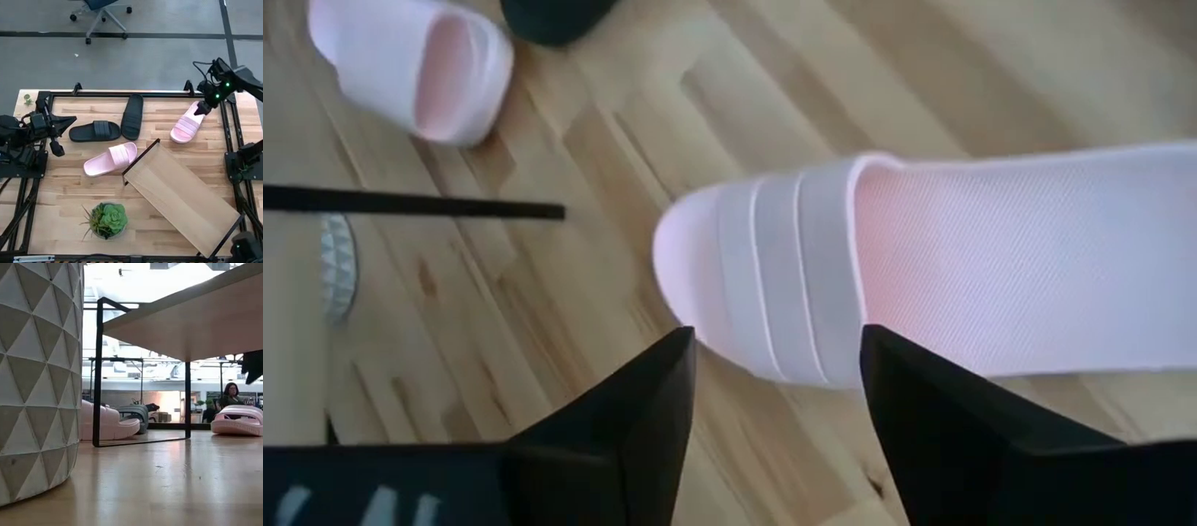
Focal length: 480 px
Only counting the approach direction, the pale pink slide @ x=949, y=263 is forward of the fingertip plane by 11.2 centimeters.
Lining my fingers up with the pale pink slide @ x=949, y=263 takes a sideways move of 8.7 centimeters to the right.
